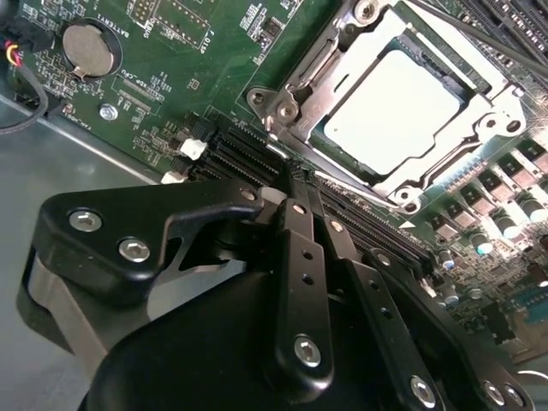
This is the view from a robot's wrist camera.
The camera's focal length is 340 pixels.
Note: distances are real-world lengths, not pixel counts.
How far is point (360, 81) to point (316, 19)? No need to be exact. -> Around 28 mm.
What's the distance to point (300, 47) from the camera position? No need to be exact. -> Around 132 mm.
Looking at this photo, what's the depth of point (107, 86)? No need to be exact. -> Around 148 mm.
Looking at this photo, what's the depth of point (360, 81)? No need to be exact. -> Around 131 mm.
